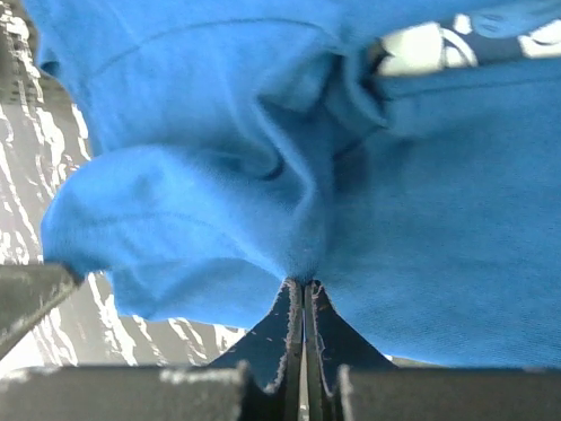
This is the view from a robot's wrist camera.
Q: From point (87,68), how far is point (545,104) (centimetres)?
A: about 23.9 cm
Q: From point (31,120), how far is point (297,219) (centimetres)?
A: about 31.2 cm
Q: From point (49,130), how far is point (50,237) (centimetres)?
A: about 17.6 cm
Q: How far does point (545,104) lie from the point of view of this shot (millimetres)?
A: about 120 mm
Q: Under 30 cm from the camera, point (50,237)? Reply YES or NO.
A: YES
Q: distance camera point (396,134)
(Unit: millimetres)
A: about 149 mm
